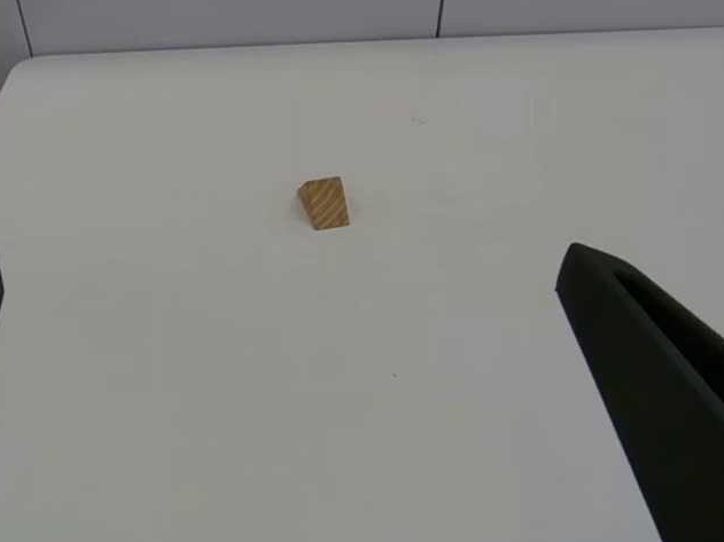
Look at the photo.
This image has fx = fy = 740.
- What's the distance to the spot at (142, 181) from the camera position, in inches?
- 21.4 in
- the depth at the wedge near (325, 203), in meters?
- 0.514 m
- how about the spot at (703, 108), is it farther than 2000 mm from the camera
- no
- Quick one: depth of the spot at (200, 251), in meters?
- 0.487 m
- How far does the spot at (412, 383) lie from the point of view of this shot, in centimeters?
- 41.6 cm
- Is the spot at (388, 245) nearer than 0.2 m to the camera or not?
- no
